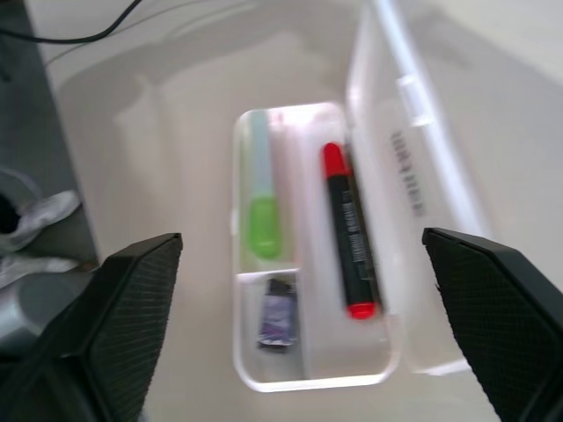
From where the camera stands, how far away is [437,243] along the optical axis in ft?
0.310

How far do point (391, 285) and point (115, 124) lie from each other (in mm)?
263

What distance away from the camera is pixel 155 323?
7.9 centimetres

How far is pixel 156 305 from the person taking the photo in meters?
0.080

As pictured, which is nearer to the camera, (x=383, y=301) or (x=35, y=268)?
(x=383, y=301)

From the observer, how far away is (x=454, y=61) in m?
0.317

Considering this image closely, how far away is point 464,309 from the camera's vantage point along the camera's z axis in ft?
0.264

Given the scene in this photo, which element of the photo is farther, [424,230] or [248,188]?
[248,188]

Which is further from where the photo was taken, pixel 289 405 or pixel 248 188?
pixel 248 188

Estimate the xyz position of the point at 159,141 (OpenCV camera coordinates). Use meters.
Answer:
(-0.099, -0.058, 0.290)

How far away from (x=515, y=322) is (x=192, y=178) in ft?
0.782

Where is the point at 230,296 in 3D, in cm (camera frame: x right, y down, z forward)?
(-2.9, 5.5, 22.2)

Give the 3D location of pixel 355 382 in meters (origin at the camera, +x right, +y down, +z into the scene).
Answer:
(0.043, 0.094, 0.187)

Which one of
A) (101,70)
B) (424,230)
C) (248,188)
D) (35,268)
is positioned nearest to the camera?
(424,230)

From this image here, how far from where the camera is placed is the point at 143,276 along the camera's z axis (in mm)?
75

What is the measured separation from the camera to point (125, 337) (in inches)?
2.54

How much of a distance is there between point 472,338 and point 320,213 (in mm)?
170

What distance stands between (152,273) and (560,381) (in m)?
0.079

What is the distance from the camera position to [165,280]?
0.088m

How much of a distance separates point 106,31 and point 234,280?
319 millimetres

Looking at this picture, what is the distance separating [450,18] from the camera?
349 mm

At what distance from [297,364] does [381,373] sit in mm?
47

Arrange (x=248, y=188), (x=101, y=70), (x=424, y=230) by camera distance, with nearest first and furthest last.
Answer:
(x=424, y=230) → (x=248, y=188) → (x=101, y=70)
